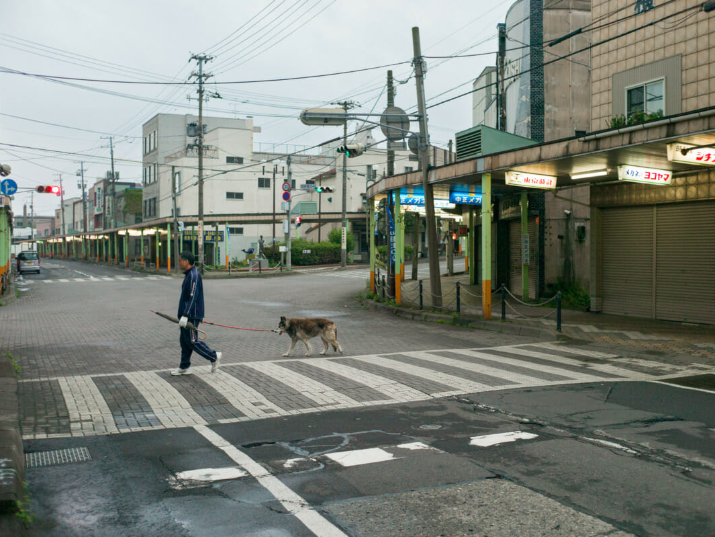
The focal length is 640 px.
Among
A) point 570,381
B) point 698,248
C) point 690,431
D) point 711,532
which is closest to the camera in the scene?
point 711,532

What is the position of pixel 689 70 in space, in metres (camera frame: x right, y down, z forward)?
(8.47, -5.03, 16.23)

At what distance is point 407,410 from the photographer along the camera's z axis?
25.4 ft

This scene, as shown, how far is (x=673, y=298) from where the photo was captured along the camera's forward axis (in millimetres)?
16485

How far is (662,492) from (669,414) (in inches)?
110

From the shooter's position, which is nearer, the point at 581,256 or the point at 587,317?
the point at 587,317

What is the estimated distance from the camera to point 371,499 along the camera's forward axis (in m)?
4.88

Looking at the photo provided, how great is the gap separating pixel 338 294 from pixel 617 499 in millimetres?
23949

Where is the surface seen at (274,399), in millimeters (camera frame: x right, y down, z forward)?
(-1080, 1714, 8455)

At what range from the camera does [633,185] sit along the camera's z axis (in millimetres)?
17420

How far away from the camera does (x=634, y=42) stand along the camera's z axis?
17652 mm

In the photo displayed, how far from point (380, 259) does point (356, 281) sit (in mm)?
10907

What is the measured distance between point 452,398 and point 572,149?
26.2 feet

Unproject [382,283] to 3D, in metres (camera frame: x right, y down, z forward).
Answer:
(0.94, 0.56, 24.20)

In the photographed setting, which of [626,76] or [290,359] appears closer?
[290,359]

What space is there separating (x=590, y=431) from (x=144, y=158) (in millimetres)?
76066

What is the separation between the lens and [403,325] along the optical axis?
700 inches

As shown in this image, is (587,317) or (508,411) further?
(587,317)

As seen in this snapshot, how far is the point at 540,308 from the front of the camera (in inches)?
775

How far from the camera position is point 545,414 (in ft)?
24.5

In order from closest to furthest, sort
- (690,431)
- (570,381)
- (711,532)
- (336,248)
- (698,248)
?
(711,532), (690,431), (570,381), (698,248), (336,248)

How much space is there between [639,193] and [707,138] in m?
5.21

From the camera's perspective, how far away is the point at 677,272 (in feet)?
53.5
